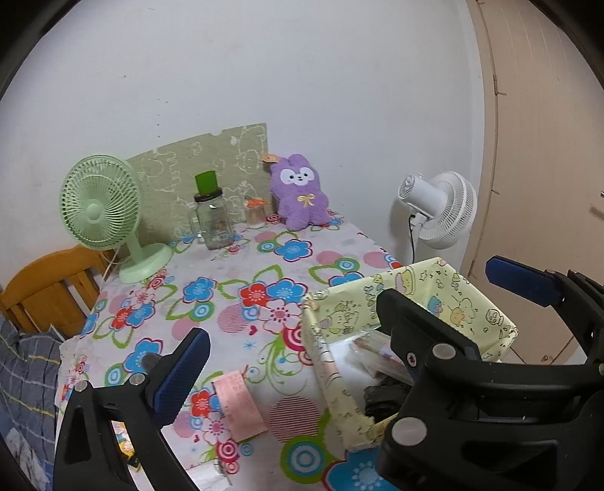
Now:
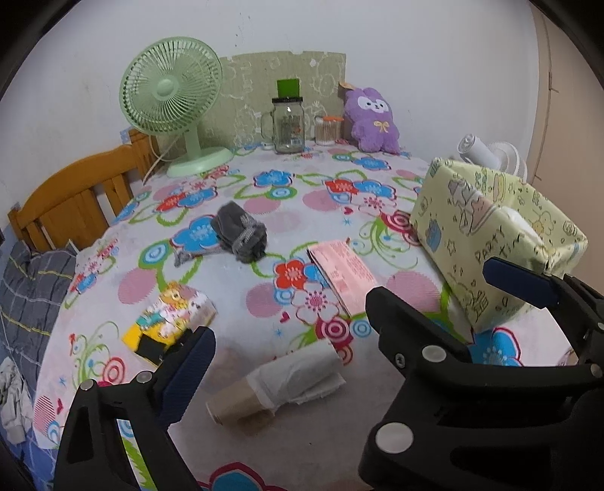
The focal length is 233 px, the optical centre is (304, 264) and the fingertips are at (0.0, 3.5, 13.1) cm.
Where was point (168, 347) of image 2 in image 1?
[130, 457]
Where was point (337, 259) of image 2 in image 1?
[230, 393]
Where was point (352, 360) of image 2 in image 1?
[238, 471]
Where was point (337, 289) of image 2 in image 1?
[228, 420]
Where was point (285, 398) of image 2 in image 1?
out of view
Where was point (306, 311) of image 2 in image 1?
[209, 435]
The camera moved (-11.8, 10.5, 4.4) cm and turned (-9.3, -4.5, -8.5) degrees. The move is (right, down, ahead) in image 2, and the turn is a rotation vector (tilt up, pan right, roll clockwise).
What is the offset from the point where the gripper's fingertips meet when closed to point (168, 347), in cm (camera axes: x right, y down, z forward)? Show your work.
Match in image 1: (130, 457)
Lens distortion: too large to triangulate
Estimated depth: about 13.7 cm
Right of the camera: about -9.7 cm
Down from the camera: about 5.9 cm
From the fingertips = (right, down, depth) - fingertips = (-9.7, 5.9, 13.7) - (0.0, 3.5, 13.1) = (-9.7, 2.4, 0.6) cm
If I closed now, would that point be between the fingertips? no
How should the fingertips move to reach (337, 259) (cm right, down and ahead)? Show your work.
Match in image 1: (230, 393)
Lens distortion: too large to triangulate
Estimated depth: about 21.9 cm
Right of the camera = (x - centre x) * depth / focal length = (337 - 304) * 21.9 / 233 = 3.1 cm
Down from the camera = (y - centre y) * depth / focal length = (259 - 264) * 21.9 / 233 = -0.5 cm
From the fingertips = (right, down, depth) - fingertips = (3.1, -0.5, 21.9) - (0.0, 3.5, 13.1) = (3.1, -4.0, 8.8) cm
If I closed now, would that point be between the fingertips? no
